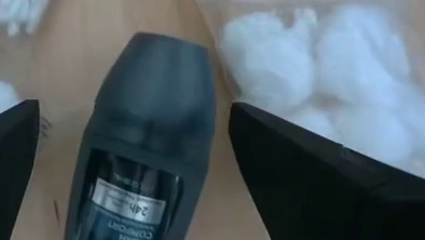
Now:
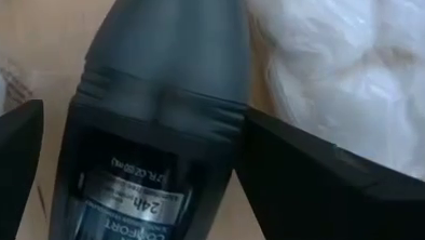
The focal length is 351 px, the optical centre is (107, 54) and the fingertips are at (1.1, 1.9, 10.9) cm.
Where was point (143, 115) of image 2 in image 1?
[137, 141]
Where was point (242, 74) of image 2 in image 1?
[209, 113]
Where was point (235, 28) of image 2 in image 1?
[204, 81]
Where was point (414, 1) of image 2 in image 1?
[342, 59]
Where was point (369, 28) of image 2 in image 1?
[309, 79]
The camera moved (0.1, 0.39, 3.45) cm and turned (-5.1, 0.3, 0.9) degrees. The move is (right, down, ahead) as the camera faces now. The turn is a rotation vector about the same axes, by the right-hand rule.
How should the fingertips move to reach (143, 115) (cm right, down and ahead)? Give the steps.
Same point in image 1: (137, 141)
Lens distortion: small
Without the rotation = (137, 141) rotated by (5.1, -0.3, -0.9) degrees = (136, 108)
Shift in x = 136 - 143 = -7 px, too small to triangulate
Depth ≈ 8.3 cm
Right of the camera = (x - centre x) · depth / focal length = (143 - 107) · 8.3 / 351 = 0.9 cm
Down from the camera = (y - centre y) · depth / focal length = (115 - 54) · 8.3 / 351 = 1.4 cm
From the fingertips = (right, down, depth) - fingertips = (0.9, 1.4, 8.3) - (1.1, 1.9, 10.9) = (-0.2, -0.5, -2.6) cm
Between the fingers? maybe
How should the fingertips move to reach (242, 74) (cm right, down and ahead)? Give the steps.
Same point in image 1: (209, 113)
Lens distortion: small
Without the rotation = (209, 113) rotated by (5.1, -0.3, -0.9) degrees = (207, 80)
Shift in x = 207 - 242 = -35 px
Pixels from centre = 207 - 107 = 100 px
Depth = (focal length · move right - pixels from centre · move ahead) / shift = (351 · 0.1 - 100 · 3.45) / (-35) = (35.1 - 345) / (-35) = -309.9 / (-35) = 8.9 cm
Right of the camera = (x - centre x) · depth / focal length = (242 - 107) · 8.9 / 351 = 3.4 cm
Down from the camera = (y - centre y) · depth / focal length = (74 - 54) · 8.9 / 351 = 0.5 cm
From the fingertips = (right, down, depth) - fingertips = (3.4, 0.5, 8.9) - (1.1, 1.9, 10.9) = (2.3, -1.4, -2.0) cm
Between the fingers? no
